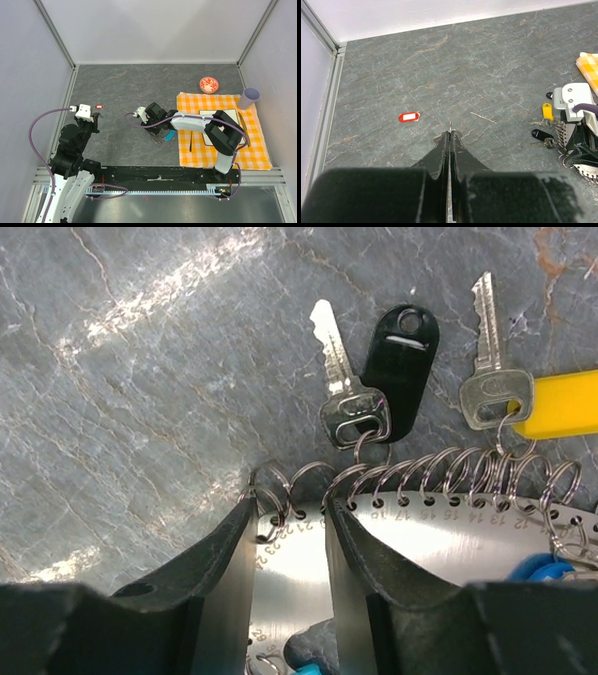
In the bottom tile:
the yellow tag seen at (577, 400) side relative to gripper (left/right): Right
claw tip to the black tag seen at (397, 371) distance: 6.1 cm
